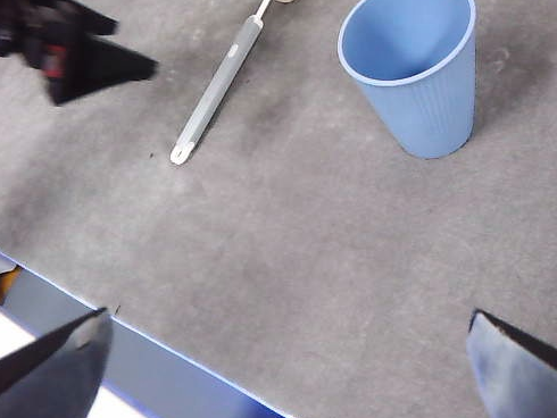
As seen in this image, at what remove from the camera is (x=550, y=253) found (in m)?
0.317

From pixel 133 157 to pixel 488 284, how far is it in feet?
1.199

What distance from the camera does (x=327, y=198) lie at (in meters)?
0.408

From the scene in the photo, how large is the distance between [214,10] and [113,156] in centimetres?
19.7

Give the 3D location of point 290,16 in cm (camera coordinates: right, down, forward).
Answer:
(1.2, -19.3, 52.1)

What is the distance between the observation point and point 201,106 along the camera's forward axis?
20.03 inches

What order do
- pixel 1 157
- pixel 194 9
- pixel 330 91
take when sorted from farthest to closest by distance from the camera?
pixel 1 157 → pixel 194 9 → pixel 330 91

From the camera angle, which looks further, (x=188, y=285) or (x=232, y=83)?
(x=232, y=83)

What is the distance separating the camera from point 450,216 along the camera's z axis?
35.7cm

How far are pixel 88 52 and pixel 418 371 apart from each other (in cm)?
31.7

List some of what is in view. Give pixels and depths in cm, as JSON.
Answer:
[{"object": "cup brush", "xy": [229, 70], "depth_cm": 50.9}]

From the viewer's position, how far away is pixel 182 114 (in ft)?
1.735

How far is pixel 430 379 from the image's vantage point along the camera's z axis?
317 mm

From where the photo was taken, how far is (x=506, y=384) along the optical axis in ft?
0.367

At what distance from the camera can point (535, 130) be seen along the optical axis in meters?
0.356

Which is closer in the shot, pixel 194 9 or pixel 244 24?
pixel 244 24

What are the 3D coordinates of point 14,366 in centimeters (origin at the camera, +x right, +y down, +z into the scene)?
(-4.9, 2.9, 9.6)

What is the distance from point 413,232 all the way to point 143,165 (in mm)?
286
